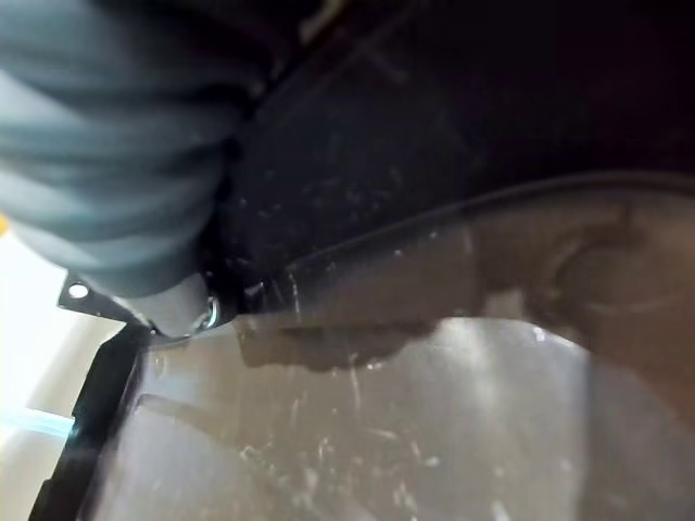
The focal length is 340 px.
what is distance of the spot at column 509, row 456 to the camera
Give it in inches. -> 4.3
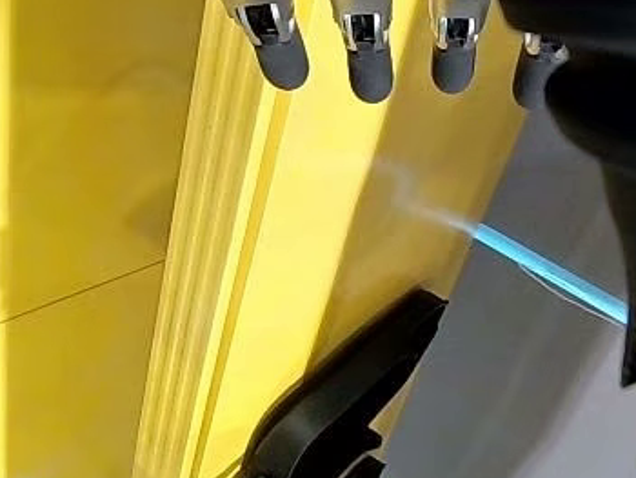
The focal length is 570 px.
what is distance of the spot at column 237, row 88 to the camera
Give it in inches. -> 9.7
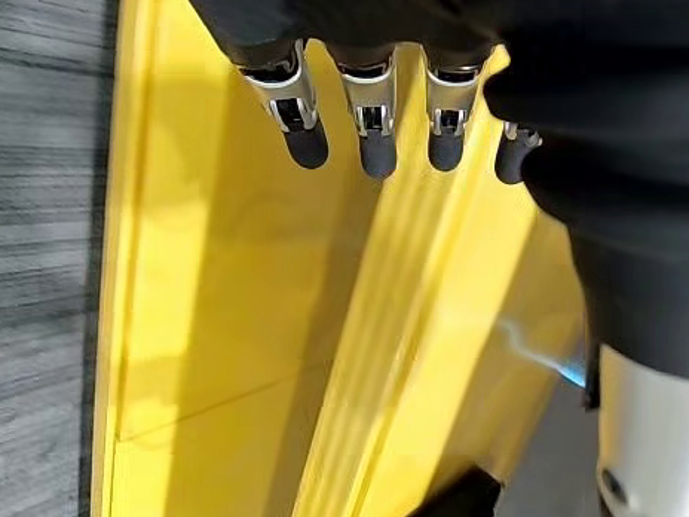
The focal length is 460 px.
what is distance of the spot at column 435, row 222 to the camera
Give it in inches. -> 8.7
